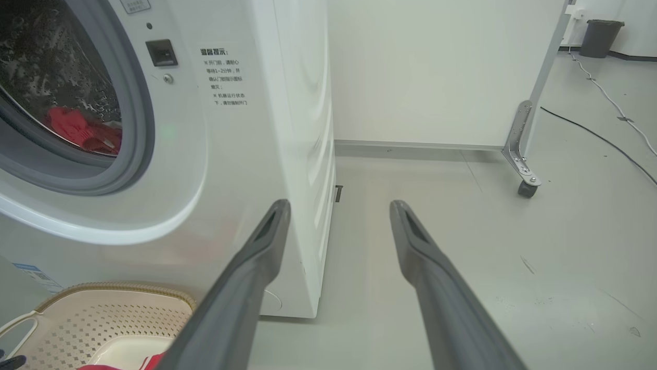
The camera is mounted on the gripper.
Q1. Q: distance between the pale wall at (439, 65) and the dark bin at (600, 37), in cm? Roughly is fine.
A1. 245 centimetres

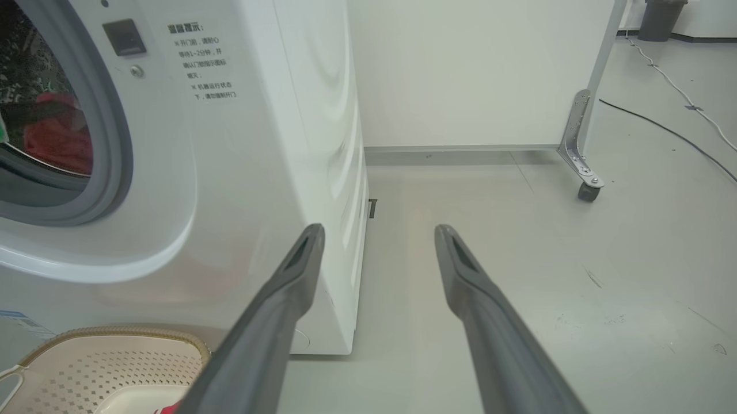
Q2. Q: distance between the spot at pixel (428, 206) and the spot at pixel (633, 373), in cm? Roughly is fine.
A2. 47 centimetres

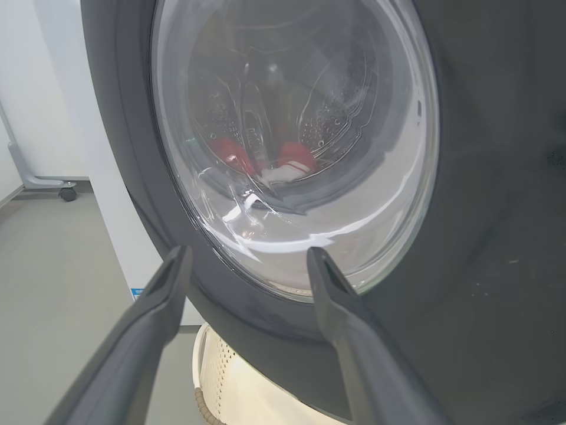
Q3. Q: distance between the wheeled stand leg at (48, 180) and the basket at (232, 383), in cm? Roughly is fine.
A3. 98 centimetres

